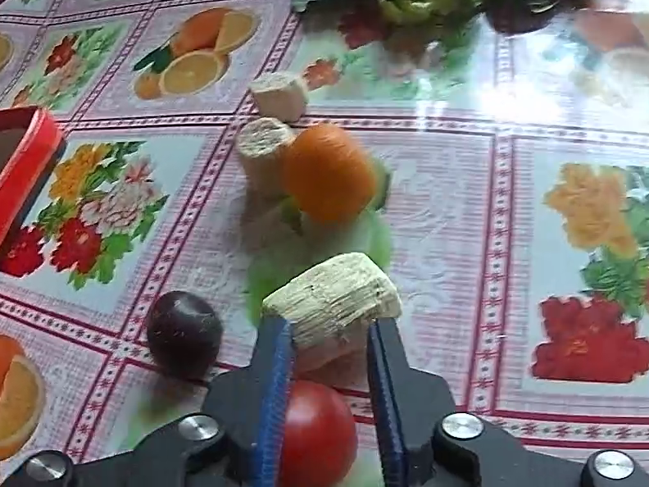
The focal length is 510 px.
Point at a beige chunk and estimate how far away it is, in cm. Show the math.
Pixel: (277, 93)
Edges: (250, 92), (307, 100)
Span in pixels = √((307 − 250)² + (100 − 92)²) = 58 px
Physical span ≈ 2.6 cm
Depth = focal length × physical span ÷ span in pixels = 510 × 2.6 ÷ 58 = 22.9 cm
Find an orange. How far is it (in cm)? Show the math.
Pixel: (327, 166)
Edges: (294, 140), (363, 209)
Span in pixels = √((363 − 294)² + (209 − 140)²) = 98 px
Physical span ≈ 3.4 cm
Depth = focal length × physical span ÷ span in pixels = 510 × 3.4 ÷ 98 = 17.7 cm
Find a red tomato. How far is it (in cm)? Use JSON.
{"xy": [318, 455], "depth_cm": 11.3}
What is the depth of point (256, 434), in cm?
7.8
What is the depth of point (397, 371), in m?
0.098
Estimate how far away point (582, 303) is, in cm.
14.5
